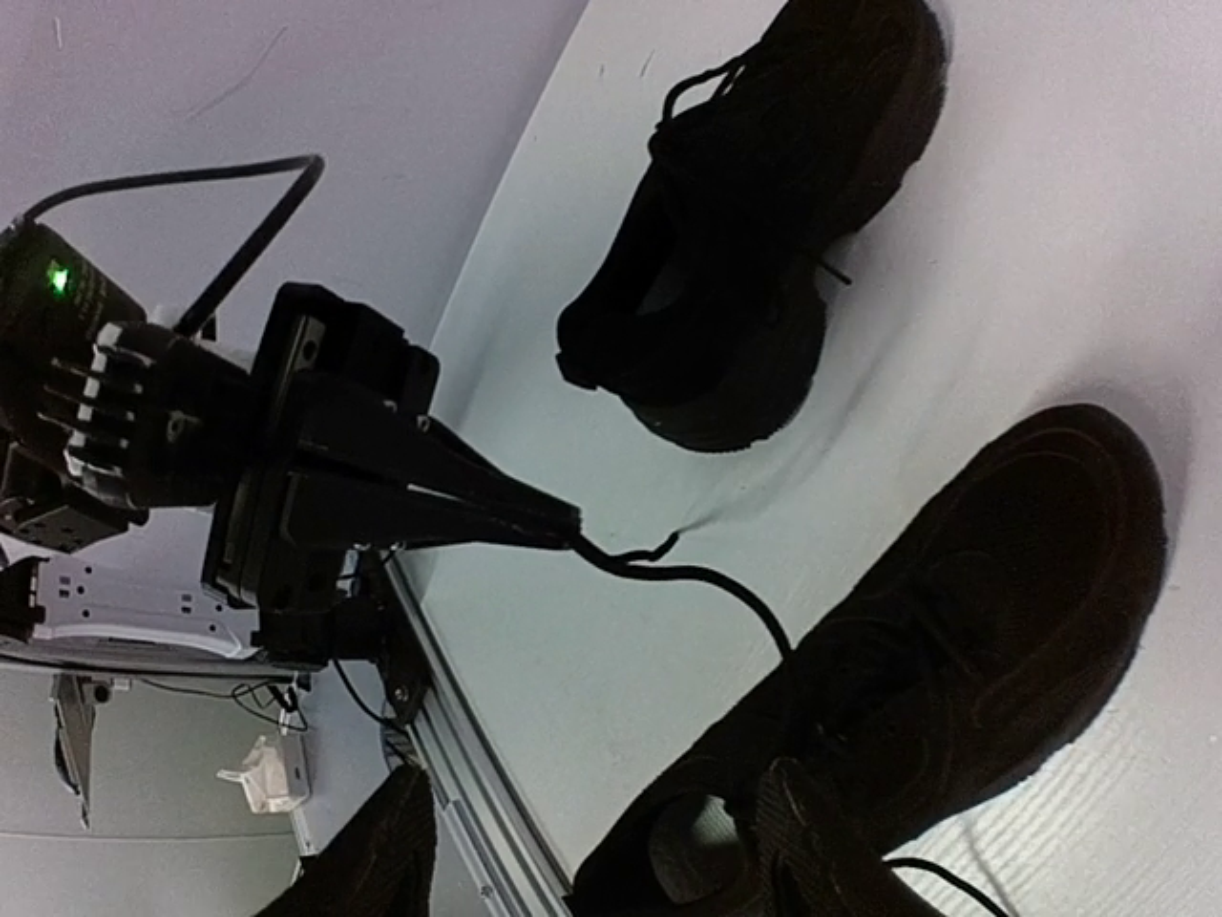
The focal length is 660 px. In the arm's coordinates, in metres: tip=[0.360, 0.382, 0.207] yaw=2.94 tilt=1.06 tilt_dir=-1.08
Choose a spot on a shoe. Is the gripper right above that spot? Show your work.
Shoe: at (697, 319)
Spot straight below the gripper: (916, 701)
Error right in the picture ≈ -0.076 m
Error up in the picture ≈ 0.150 m
Picture right, in the arm's axes = (cos(yaw), sin(yaw)) = (cos(2.94), sin(2.94)) = (-0.980, 0.200)
Picture up, in the arm's axes = (-sin(yaw), cos(yaw)) = (-0.200, -0.980)
Move = error right · picture right + error up · picture up = -0.076 · (-0.980, 0.200) + 0.150 · (-0.200, -0.980) = (0.044, -0.162) m
Target = tip + move = (0.360, 0.382) + (0.044, -0.162) = (0.404, 0.220) m
Length of the move = √(0.044² + (-0.162)²) = 0.168 m
Lined up (within 0.02 m)? 0.168 ≥ 0.02, so no
